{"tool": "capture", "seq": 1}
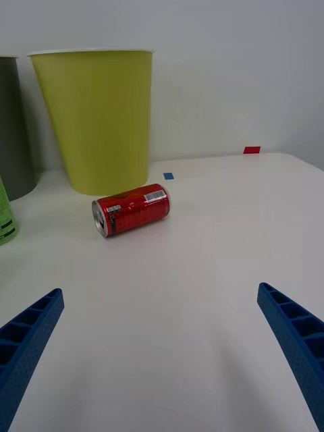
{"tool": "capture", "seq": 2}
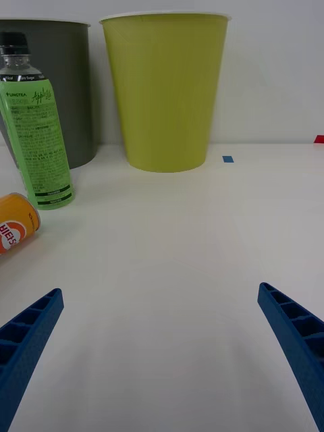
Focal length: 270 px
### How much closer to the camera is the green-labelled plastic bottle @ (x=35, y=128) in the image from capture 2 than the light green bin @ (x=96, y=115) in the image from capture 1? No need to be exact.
4 inches

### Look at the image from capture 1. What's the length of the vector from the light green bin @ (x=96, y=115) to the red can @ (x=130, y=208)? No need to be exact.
approximately 7 inches

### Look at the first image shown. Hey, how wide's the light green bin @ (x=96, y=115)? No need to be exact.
approximately 7 inches

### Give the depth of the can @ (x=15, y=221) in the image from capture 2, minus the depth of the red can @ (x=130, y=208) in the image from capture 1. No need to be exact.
-3 inches

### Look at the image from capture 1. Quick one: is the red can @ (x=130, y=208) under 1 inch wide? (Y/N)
N

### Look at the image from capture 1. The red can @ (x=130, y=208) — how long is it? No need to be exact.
approximately 4 inches

